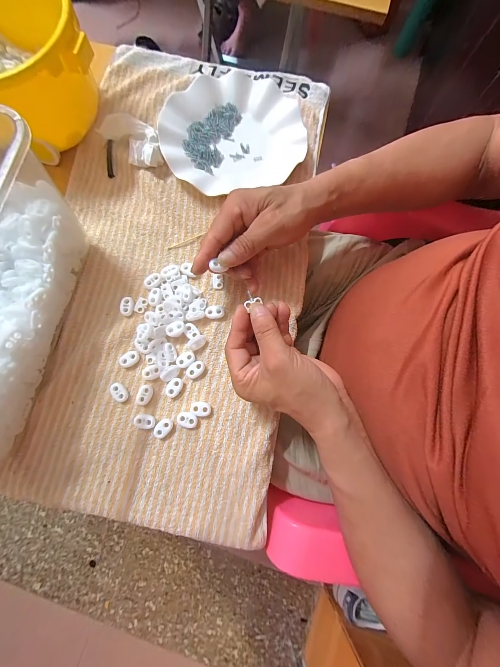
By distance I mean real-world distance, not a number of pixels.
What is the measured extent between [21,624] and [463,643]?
65.35 inches

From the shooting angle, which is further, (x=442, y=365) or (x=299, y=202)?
(x=299, y=202)

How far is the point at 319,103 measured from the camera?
1.245 feet

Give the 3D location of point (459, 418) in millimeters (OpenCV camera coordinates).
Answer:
(154, 63, 205)

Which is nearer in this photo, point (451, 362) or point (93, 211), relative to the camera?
point (451, 362)

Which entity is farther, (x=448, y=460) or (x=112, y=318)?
(x=112, y=318)

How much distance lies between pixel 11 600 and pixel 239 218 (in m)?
1.777

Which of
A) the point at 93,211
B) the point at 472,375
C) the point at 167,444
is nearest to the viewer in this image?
the point at 472,375

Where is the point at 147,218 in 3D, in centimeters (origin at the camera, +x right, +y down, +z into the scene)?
(-13.2, -14.5, 32.7)

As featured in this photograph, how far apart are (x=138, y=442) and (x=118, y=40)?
5.243 ft

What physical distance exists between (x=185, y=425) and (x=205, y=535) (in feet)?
0.359

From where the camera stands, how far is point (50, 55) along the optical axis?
24.9cm

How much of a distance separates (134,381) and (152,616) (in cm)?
78.2

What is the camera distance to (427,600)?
21.6 cm

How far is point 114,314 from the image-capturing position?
0.304 metres

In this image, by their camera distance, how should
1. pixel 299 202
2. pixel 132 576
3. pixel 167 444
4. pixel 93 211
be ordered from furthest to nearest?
pixel 132 576 → pixel 93 211 → pixel 167 444 → pixel 299 202

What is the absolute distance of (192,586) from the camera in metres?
0.689

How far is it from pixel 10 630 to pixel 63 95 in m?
1.770

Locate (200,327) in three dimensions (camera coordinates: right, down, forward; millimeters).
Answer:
(-61, -7, 309)

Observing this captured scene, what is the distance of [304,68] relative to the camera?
109.3 cm

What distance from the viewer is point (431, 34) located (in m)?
1.032

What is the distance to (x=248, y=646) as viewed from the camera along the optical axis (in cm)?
67.8

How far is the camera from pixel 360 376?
270 mm
